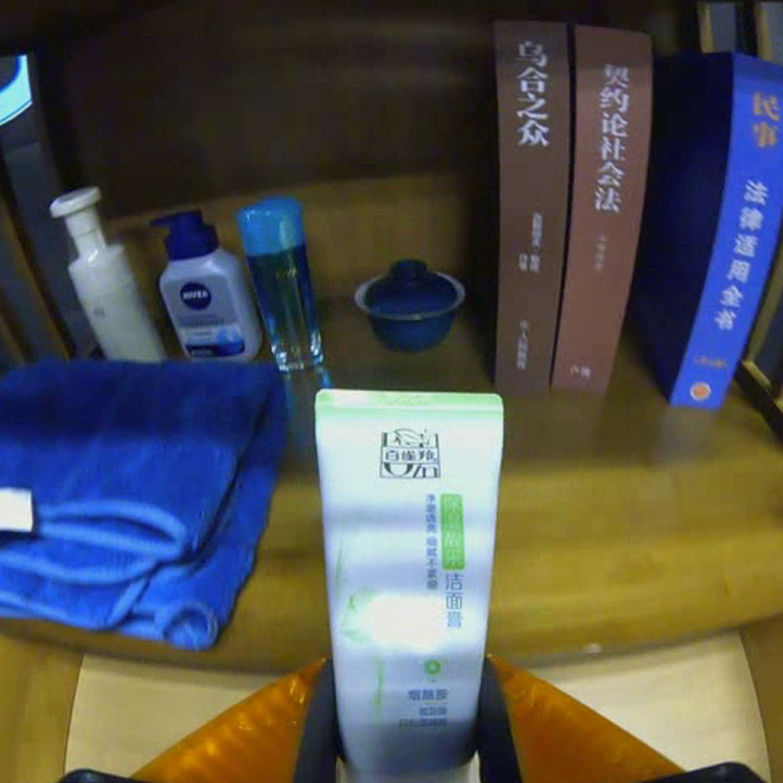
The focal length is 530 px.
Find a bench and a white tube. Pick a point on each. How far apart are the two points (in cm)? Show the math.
Bench: pixel (656, 531), depth: about 21.6 cm
White tube: pixel (407, 563), depth: about 11.3 cm
Difference across the image: about 11.1 cm
Depth difference = 21.6 - 11.3 = 10.3 cm
Distance = sqrt(difference across the image^2 + depth difference^2) = sqrt(11.1^2 + 10.3^2) = 15.1 cm
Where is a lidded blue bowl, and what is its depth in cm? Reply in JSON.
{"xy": [410, 303], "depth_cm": 31.0}
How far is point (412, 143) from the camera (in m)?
0.329
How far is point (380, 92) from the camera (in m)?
0.295
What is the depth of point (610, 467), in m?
0.248
